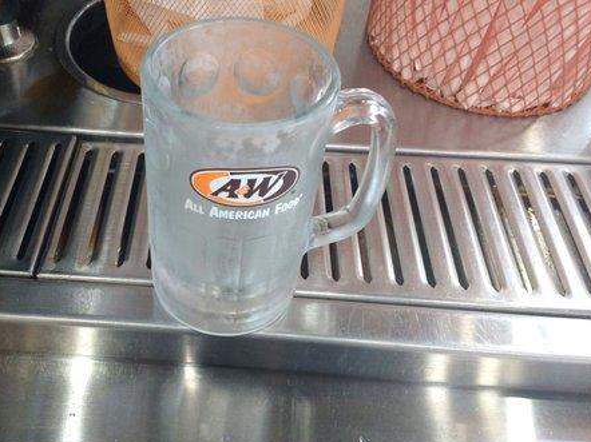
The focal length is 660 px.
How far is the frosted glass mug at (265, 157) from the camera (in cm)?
33.4
